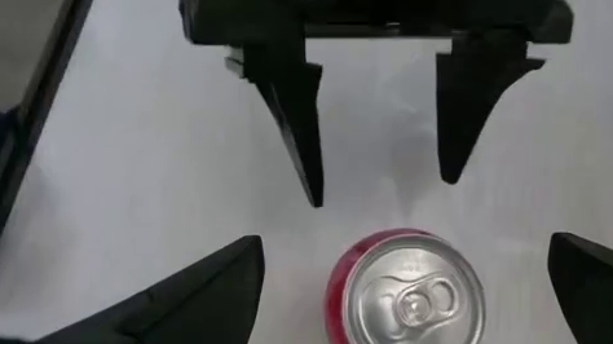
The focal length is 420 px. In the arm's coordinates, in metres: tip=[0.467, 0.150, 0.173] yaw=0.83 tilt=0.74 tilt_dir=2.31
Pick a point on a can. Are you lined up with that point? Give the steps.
Can: at (404, 292)
Going straight down, the gripper lands at: (385, 290)
Gap right in the image: about 0.007 m
Gap up in the image: about 0.000 m
Image right, in the arm's axes = (cos(yaw), sin(yaw)) = (cos(0.83), sin(0.83)) = (0.675, 0.738)
Image up, in the arm's axes = (-sin(yaw), cos(yaw)) = (-0.738, 0.675)
Move = gap right * image right + gap up * image up = 0.007 * (0.675, 0.738) + 0.000 * (-0.738, 0.675) = (0.005, 0.005) m
Target = tip + move = (0.467, 0.150) + (0.005, 0.005) = (0.472, 0.155) m
Length of the move = sqrt(0.005^2 + 0.005^2) = 0.007 m
Lined up (within 0.02 m)? 0.007 < 0.02, so yes
